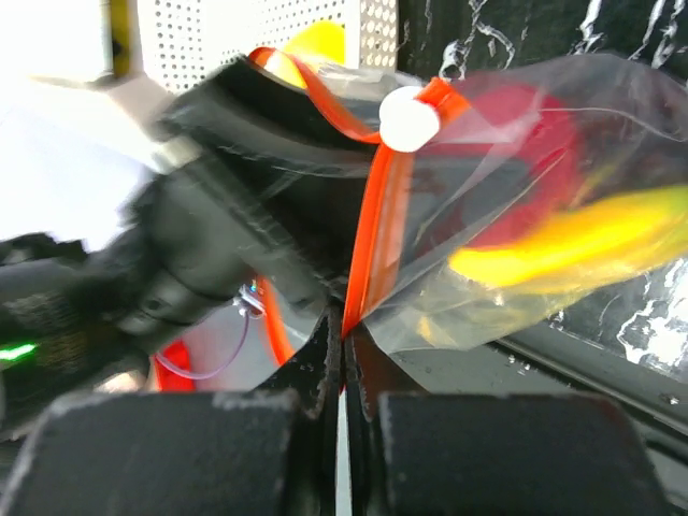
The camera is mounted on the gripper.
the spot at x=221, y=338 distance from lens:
758 millimetres
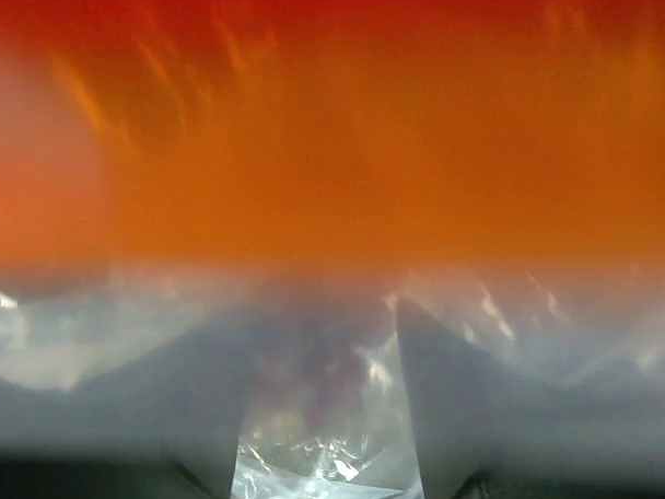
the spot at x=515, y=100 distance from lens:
206 millimetres
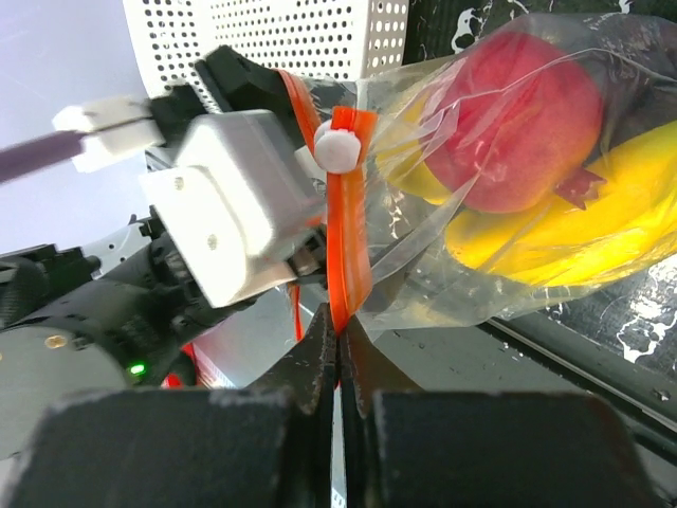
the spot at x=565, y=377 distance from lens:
337 millimetres
